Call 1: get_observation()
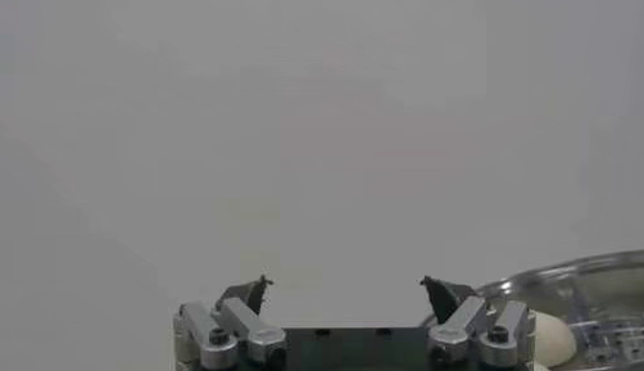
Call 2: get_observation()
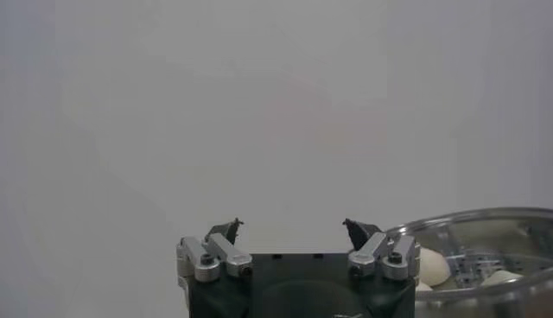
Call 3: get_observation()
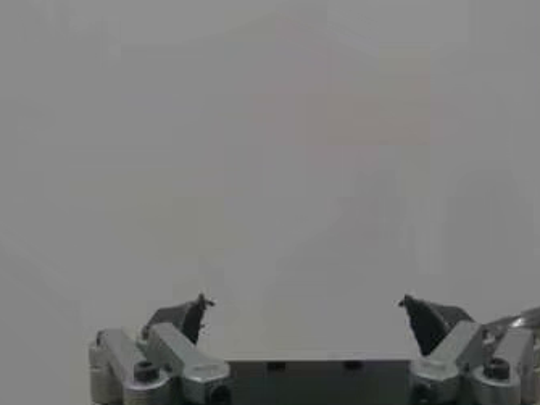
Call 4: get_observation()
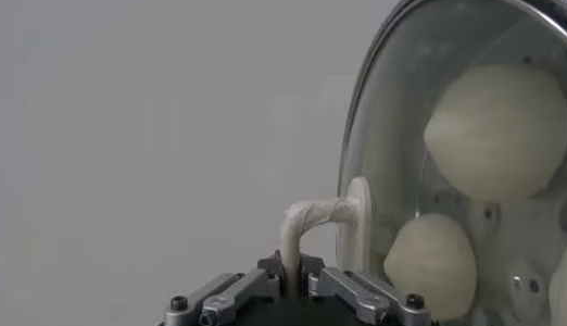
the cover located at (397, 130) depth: 27.9 cm.
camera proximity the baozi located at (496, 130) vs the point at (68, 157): The baozi located at (496, 130).
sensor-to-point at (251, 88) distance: 45.8 cm.
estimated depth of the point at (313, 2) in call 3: 65.2 cm.
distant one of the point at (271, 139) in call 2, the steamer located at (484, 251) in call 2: The point at (271, 139) in call 2.
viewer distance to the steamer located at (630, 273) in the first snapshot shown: 45.9 cm.
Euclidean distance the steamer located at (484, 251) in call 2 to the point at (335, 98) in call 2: 40.9 cm.
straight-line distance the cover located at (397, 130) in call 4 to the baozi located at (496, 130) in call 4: 10.0 cm.
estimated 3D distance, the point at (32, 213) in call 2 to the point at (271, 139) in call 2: 56.7 cm.
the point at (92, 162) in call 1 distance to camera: 64.4 cm.
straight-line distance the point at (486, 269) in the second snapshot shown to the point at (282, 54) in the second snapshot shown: 56.3 cm.
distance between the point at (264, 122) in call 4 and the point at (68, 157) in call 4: 24.4 cm.
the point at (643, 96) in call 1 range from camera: 67.9 cm.
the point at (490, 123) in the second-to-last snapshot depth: 65.8 cm.
